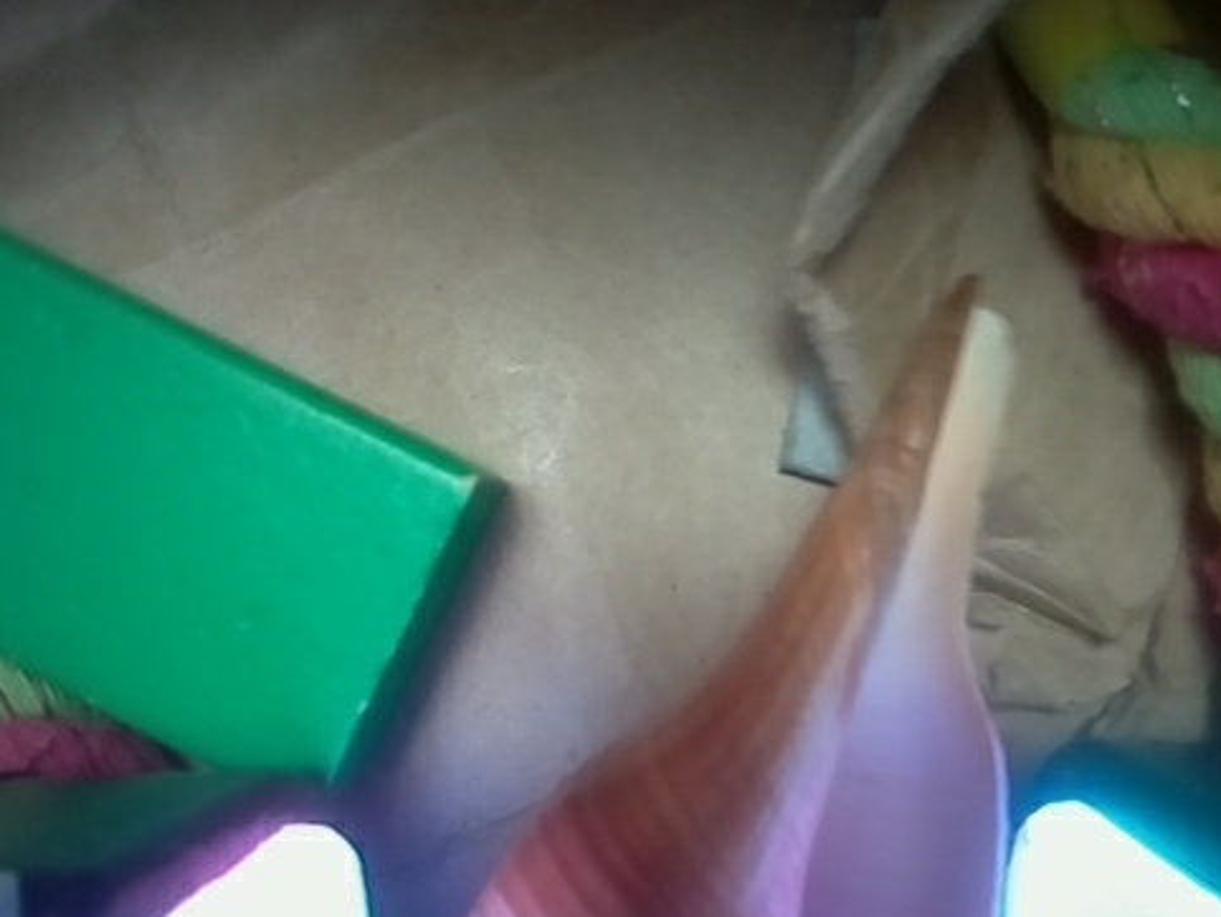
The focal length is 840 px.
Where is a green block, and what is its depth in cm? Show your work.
Pixel: (186, 535)
Edge pixels: (26, 667), (193, 331)
Size in the image = sqrt((193 - 26)^2 + (667 - 331)^2) = 375 px
Physical size: about 3.2 cm
Depth = focal length * physical size / size in the image = 840 * 3.2 / 375 = 7.2 cm
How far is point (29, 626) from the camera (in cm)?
6.9
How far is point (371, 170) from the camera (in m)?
0.075
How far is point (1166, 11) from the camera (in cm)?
6.6
